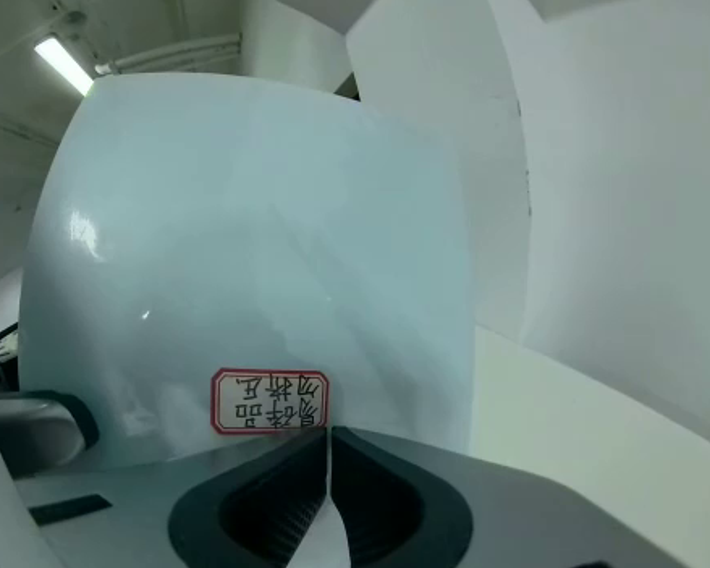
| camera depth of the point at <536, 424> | 23.3 cm |
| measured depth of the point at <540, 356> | 33.7 cm |
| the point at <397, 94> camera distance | 45.1 cm |
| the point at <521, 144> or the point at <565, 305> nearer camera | the point at <521, 144> |
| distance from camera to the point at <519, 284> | 35.4 cm |
